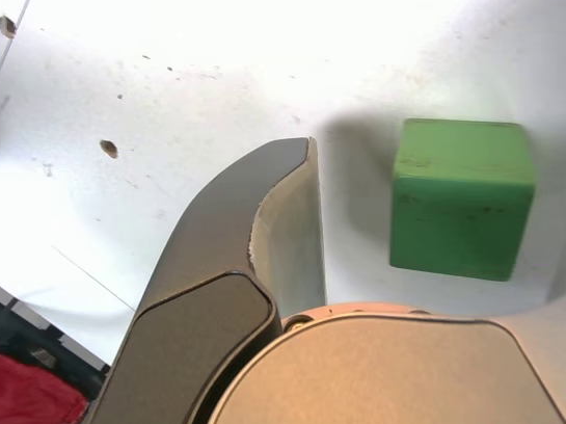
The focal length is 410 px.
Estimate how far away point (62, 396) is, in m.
1.215
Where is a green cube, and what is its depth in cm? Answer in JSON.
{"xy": [463, 175], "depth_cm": 11.3}
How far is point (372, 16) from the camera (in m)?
0.135
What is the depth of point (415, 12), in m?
0.131
